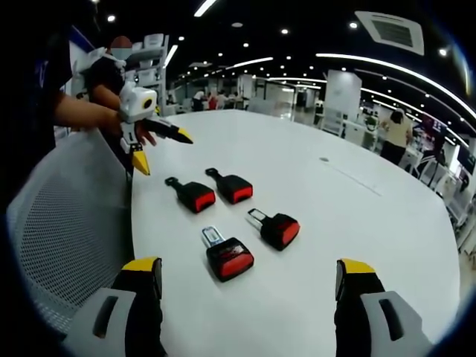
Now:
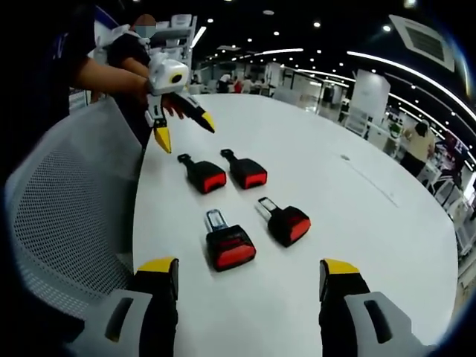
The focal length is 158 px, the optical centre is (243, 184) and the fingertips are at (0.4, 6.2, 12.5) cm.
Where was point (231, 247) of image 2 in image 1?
[231, 258]
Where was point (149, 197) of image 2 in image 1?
[144, 222]
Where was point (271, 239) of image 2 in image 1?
[265, 245]
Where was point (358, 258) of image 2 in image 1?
[357, 251]
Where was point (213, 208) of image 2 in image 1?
[208, 225]
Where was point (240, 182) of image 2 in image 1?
[228, 198]
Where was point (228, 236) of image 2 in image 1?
[226, 249]
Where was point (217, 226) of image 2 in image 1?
[214, 241]
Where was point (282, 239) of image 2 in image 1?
[275, 244]
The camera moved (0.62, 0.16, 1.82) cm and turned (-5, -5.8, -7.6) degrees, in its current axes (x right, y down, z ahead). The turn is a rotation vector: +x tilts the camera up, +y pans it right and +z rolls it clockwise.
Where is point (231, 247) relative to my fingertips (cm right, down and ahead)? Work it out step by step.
In image 1: (231, 258)
Lens distortion: small
With the camera's turn undone = (231, 258) rotated by (5, 5.8, 7.6) degrees = (239, 240)
Parallax in x = 239 − 231 = 8 px, too small to triangulate
Depth ≈ 16.4 cm
Right of the camera ≈ -1.3 cm
Down from the camera ≈ 6.9 cm
From the fingertips = (right, down, depth) − fingertips = (-1.3, 6.9, 16.4) − (0.4, 6.2, 12.5) = (-1.7, 0.7, 3.9) cm
Between the fingers? no
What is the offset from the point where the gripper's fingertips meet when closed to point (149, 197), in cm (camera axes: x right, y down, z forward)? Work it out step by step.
In image 1: (144, 222)
Lens distortion: too large to triangulate
Depth ≈ 24.6 cm
Right of the camera ≈ -16.8 cm
Down from the camera ≈ 2.3 cm
From the fingertips = (right, down, depth) − fingertips = (-16.8, 2.3, 24.6) − (0.4, 6.2, 12.5) = (-17.2, -3.9, 12.1) cm
Between the fingers? no
